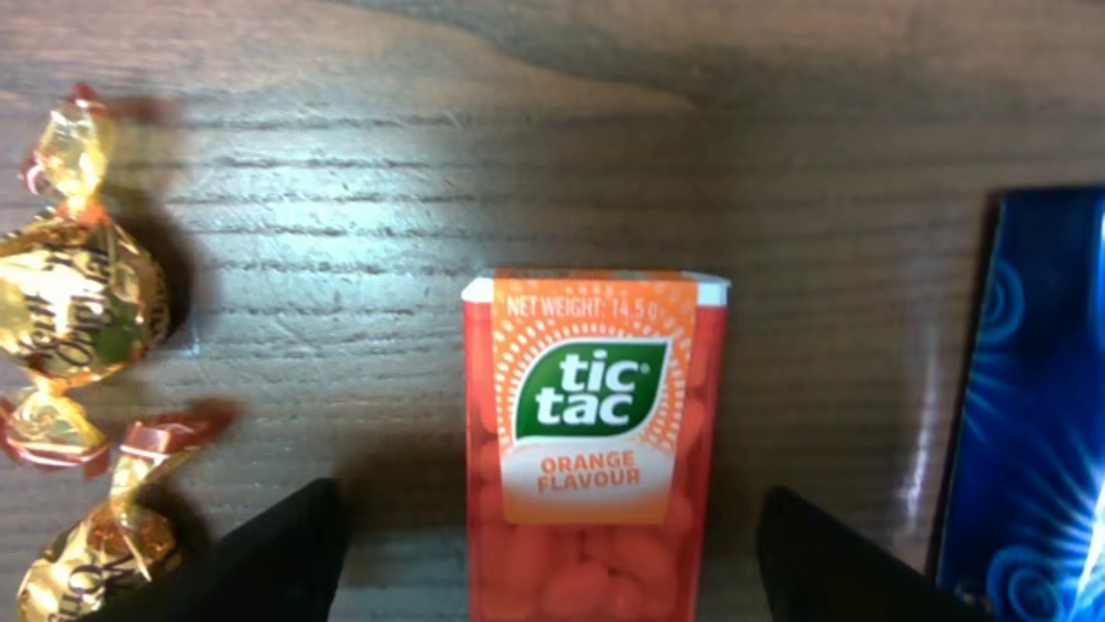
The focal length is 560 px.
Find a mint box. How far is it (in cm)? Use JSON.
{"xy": [594, 431], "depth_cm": 7.9}
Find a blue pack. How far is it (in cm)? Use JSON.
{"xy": [1036, 415], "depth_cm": 8.3}
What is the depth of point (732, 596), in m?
0.106
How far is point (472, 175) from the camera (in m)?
0.091
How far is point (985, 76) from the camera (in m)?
0.093
